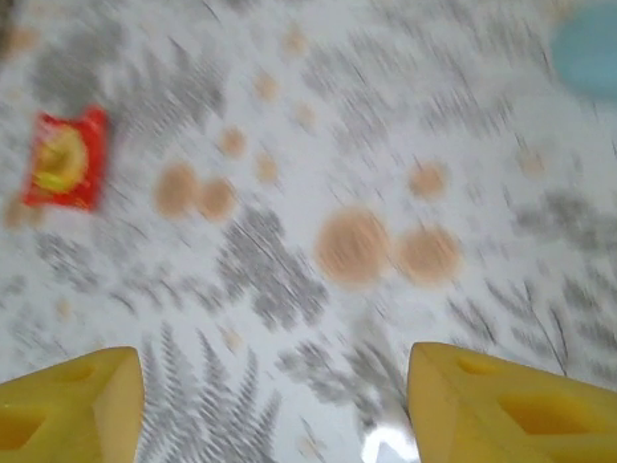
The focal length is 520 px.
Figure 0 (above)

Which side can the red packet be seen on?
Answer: left
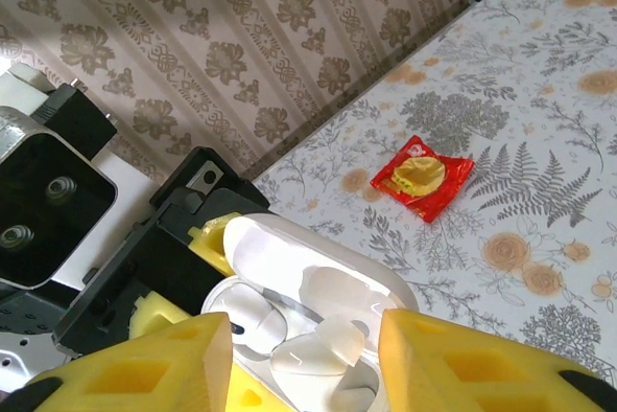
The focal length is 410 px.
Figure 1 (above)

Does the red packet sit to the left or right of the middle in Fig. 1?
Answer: right
